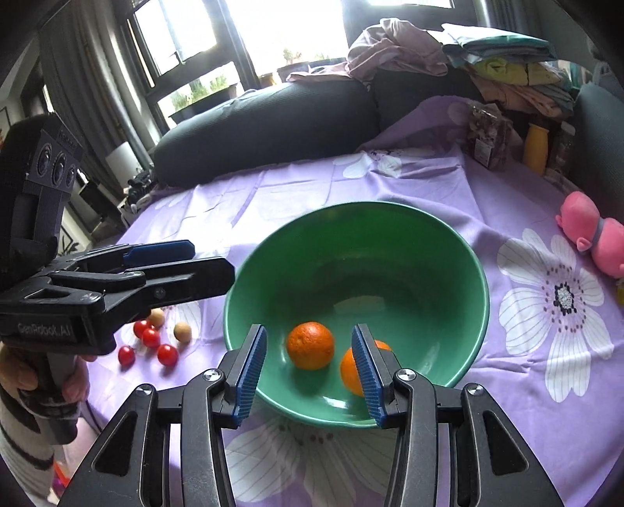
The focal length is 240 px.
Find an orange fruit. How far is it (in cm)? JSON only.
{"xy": [311, 340], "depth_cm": 19.2}
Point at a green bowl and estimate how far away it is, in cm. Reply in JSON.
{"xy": [386, 266], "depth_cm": 25.1}
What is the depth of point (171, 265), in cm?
9.3
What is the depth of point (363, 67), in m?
0.41
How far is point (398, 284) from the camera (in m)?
0.24
